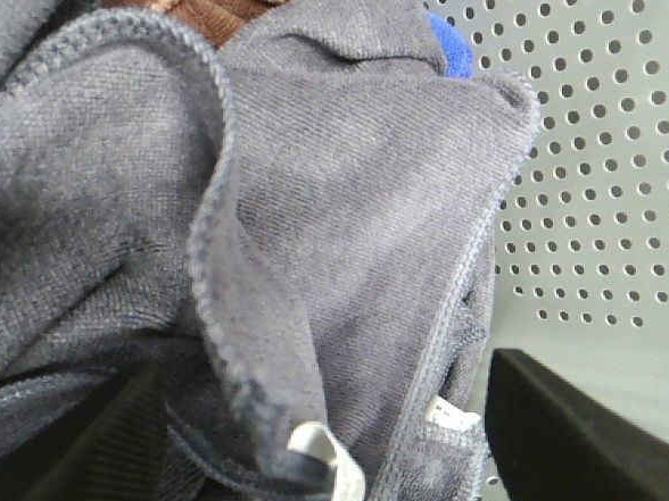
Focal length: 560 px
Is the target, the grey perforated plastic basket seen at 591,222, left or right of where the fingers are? right
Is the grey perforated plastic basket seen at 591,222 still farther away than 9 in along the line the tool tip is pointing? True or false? false
